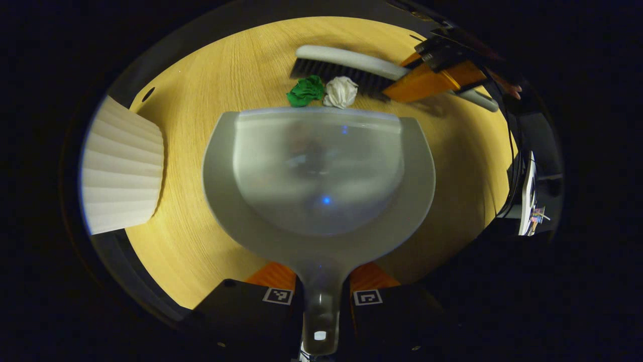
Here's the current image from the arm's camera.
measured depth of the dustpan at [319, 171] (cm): 14.5
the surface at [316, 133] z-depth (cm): 14.4
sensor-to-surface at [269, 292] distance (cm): 6.2
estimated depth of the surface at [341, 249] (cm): 11.4
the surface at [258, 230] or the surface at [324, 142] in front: surface at [258, 230]
